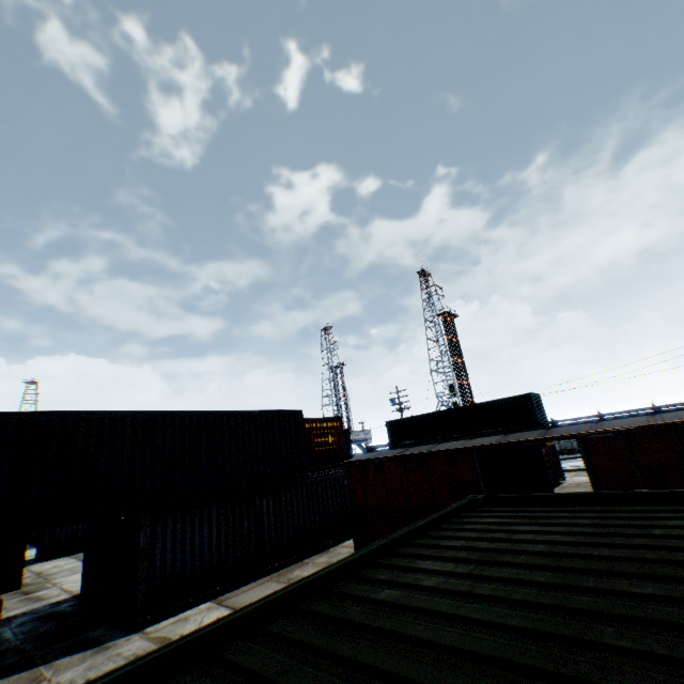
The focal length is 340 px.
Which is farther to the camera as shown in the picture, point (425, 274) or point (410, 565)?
point (425, 274)

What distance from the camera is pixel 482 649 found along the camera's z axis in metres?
1.57

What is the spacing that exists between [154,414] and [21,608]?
957 centimetres

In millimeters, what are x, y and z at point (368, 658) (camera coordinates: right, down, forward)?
(124, 1504, 1623)

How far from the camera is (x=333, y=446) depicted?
20.5m

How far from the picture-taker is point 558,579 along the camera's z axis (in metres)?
2.15

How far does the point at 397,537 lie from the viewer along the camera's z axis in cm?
332

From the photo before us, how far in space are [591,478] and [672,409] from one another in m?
2.70

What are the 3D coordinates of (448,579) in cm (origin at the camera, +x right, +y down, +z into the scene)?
(74, 166, 239)

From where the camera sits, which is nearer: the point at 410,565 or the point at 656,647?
the point at 656,647

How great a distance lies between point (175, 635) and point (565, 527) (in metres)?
10.3

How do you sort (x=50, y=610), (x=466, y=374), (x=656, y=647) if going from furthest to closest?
(x=466, y=374) → (x=50, y=610) → (x=656, y=647)

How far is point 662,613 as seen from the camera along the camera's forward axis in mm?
1643

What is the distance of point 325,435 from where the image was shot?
2030 centimetres

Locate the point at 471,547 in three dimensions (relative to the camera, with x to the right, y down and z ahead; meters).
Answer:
(1.15, 1.82, 3.02)

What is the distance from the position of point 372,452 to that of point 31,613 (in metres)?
13.2

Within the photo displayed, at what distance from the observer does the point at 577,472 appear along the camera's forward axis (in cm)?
2588

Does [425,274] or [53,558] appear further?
[425,274]

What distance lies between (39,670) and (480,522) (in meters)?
11.2

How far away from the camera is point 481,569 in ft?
8.20

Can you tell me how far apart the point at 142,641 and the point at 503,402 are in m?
23.1

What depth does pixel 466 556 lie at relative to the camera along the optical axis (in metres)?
2.81

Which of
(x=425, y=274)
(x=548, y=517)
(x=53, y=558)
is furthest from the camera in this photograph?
(x=425, y=274)
